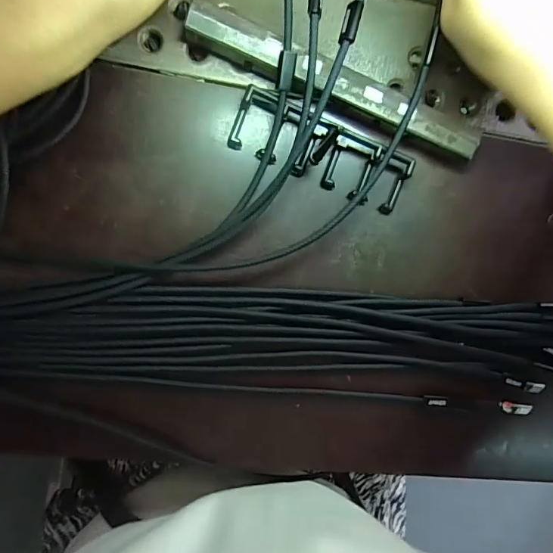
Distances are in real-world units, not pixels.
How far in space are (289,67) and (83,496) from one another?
414 mm

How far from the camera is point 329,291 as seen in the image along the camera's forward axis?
0.268 m

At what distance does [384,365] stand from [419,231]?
89 millimetres

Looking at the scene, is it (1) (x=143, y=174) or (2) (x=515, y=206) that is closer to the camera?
(1) (x=143, y=174)

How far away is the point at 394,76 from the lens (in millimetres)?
260

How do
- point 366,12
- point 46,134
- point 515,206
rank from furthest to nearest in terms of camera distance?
point 515,206
point 366,12
point 46,134

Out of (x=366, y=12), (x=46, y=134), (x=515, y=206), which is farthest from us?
(x=515, y=206)

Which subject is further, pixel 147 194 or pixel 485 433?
pixel 485 433

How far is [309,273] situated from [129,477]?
26.8cm

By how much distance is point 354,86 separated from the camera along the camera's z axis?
23.7 cm

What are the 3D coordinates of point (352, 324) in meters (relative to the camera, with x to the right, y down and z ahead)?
(0.047, 0.030, 0.264)

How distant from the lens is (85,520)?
389 millimetres

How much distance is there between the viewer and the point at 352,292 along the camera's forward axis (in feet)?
0.884

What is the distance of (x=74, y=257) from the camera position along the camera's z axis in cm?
24.3

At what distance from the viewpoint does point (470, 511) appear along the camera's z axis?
1.955 ft

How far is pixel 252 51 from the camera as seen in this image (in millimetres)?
227

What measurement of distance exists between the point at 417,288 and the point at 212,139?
0.158 m

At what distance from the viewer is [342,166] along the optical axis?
0.856 feet

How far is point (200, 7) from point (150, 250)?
0.437ft

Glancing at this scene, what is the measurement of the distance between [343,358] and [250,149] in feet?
0.463

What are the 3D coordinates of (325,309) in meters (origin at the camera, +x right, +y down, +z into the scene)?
(0.030, 0.021, 0.263)

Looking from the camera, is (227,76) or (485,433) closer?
(227,76)

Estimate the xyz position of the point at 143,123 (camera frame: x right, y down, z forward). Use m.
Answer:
(-0.076, -0.087, 0.243)
